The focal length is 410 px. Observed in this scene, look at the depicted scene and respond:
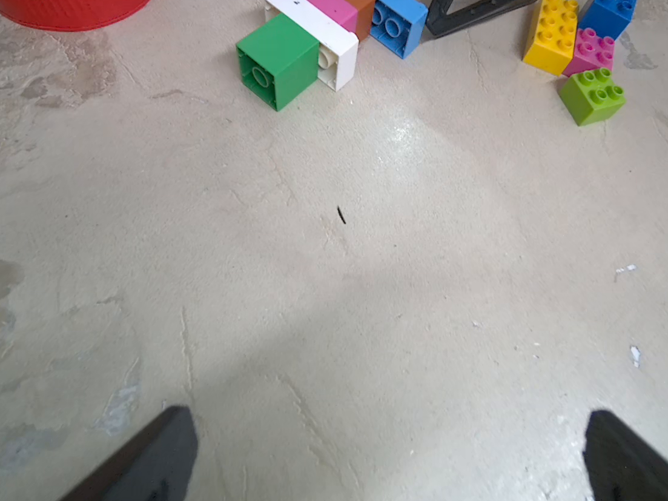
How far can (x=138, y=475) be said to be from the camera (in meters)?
0.087

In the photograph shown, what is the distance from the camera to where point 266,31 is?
9.63 inches

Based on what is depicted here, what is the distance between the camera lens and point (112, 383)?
8.26 inches

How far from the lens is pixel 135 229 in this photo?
23.5 cm

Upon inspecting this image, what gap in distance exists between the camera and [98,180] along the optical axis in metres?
0.243

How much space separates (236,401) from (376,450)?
2.70 inches

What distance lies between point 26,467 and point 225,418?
7.7cm

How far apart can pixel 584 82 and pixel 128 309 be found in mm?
313

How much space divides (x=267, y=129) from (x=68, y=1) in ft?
0.455

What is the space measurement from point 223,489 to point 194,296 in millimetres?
82

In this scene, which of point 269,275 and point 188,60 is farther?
point 188,60

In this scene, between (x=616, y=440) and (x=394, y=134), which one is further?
(x=394, y=134)

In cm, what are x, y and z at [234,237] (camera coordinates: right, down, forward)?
(-5.2, -0.8, 23.4)

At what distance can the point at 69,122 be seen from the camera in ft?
0.836

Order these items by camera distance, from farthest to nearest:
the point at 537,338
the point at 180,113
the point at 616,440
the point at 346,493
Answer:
the point at 180,113 > the point at 537,338 > the point at 346,493 > the point at 616,440

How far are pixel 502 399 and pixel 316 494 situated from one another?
9.9cm

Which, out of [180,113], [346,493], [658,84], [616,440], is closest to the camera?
[616,440]

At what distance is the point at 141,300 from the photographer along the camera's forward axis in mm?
222

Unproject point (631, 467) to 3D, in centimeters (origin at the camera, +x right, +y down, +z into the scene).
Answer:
(5.7, 3.9, 7.5)

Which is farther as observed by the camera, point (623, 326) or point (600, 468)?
point (623, 326)

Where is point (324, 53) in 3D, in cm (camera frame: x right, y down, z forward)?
(-0.6, -11.7, 25.0)

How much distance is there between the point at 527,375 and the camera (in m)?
0.214

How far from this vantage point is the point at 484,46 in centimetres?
29.2
